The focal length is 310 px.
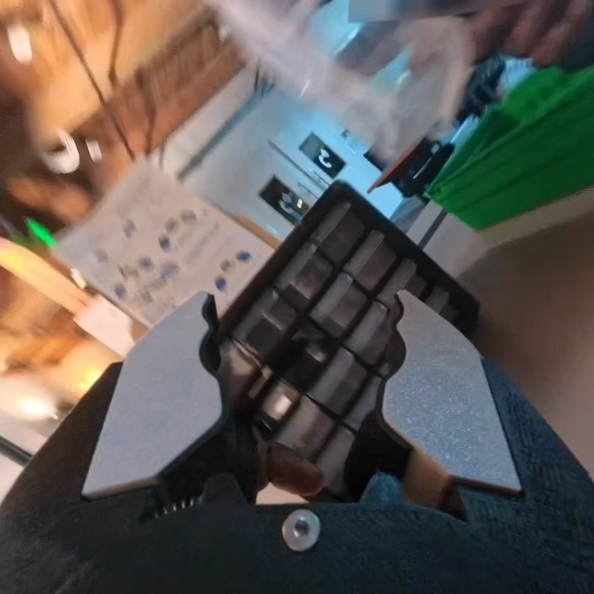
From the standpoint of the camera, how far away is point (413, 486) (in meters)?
0.065

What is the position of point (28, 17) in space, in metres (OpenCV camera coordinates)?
(-1.937, -2.009, 2.455)

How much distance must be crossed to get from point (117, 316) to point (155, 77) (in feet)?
9.873

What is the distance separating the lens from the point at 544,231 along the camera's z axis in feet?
1.141

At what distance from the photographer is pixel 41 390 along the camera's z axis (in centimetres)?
500.4

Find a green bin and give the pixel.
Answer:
[558, 144]

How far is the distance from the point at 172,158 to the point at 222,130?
0.854 metres

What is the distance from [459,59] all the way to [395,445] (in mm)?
164

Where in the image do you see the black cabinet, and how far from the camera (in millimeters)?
[340,190], 316 millimeters

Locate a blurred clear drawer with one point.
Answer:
[336,63]

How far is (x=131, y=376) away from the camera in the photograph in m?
0.083

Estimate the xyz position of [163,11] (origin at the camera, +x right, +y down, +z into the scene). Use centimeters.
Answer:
(-125.8, -269.6, 318.5)

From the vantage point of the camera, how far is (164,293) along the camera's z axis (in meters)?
0.635

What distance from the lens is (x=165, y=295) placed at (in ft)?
2.080

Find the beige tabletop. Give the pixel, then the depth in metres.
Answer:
(579, 346), 0.219 metres

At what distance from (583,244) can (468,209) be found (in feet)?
0.653

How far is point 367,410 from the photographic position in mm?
293

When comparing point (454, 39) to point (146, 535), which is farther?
point (454, 39)

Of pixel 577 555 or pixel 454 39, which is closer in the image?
pixel 577 555

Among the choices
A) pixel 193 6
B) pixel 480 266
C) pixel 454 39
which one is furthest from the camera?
pixel 193 6

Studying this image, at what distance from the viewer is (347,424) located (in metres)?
0.291
